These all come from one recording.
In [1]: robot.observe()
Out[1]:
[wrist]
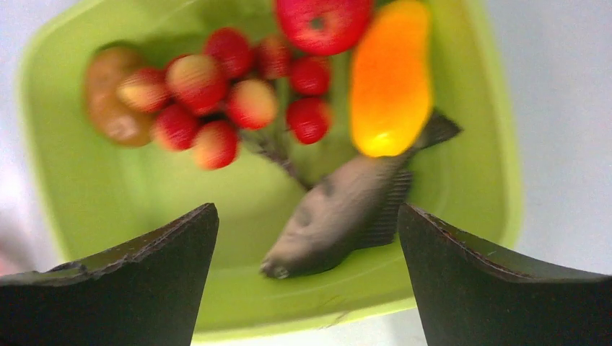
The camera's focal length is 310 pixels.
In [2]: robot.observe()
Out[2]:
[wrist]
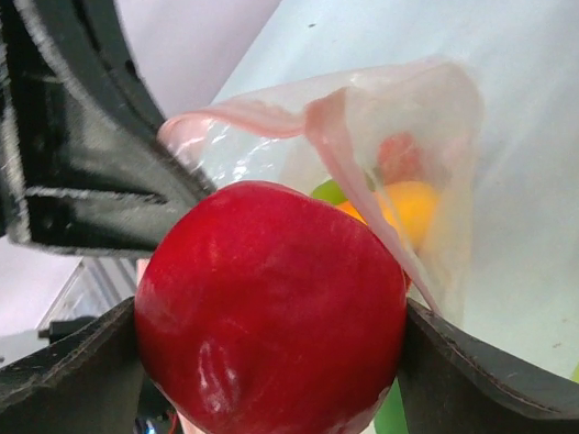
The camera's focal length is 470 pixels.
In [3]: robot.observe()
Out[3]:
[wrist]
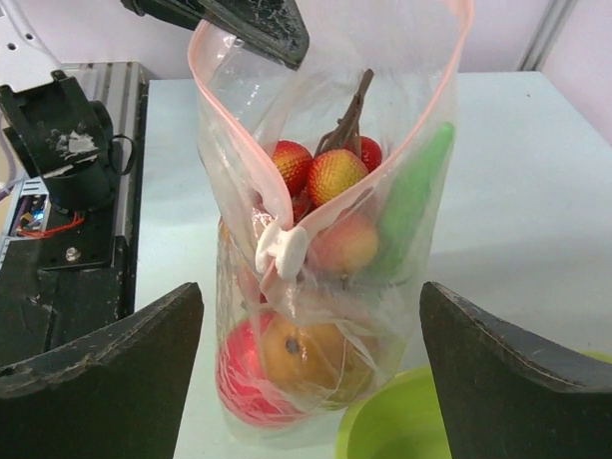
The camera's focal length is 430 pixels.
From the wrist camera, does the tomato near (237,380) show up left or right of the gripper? left
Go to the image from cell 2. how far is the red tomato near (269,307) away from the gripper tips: approx. 0.044 m
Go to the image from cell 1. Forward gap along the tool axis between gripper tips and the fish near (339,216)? approx. 0.051 m
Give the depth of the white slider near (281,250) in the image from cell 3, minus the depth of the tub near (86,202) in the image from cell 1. -0.170 m
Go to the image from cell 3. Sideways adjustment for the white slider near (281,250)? 0.008 m to the left
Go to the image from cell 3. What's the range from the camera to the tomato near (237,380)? approx. 0.255 m
